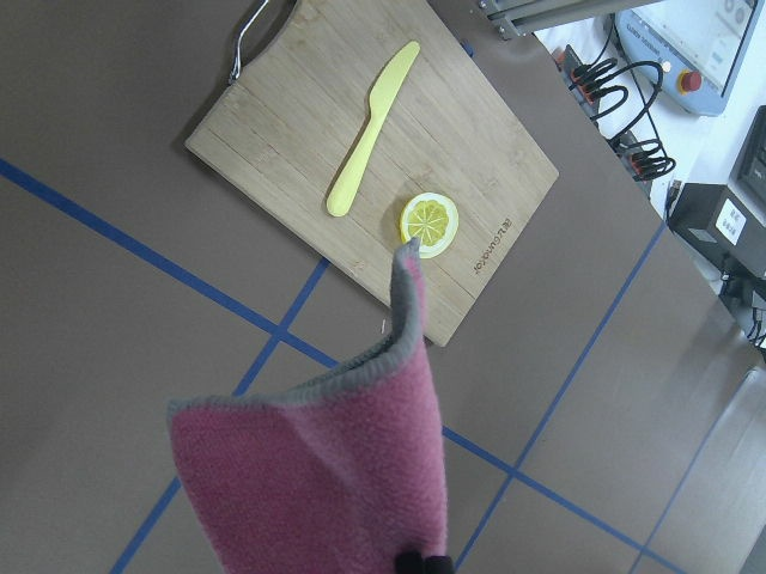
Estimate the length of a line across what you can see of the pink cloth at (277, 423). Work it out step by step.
True span ~ 8.6 cm
Opposite edges: (172, 437), (436, 403)
Span in pixels = sqrt((436 - 172)**2 + (437 - 403)**2) = 266 px
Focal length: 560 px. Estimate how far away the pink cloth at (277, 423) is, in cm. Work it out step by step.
Distance = focal length * true span / span in pixels = 560 * 8.6 / 266 = 18.1 cm
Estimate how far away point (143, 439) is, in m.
0.474
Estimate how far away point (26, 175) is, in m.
0.393
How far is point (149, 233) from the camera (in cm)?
44.2
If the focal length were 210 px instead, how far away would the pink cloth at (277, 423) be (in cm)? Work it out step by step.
Distance = focal length * true span / span in pixels = 210 * 8.6 / 266 = 6.8 cm
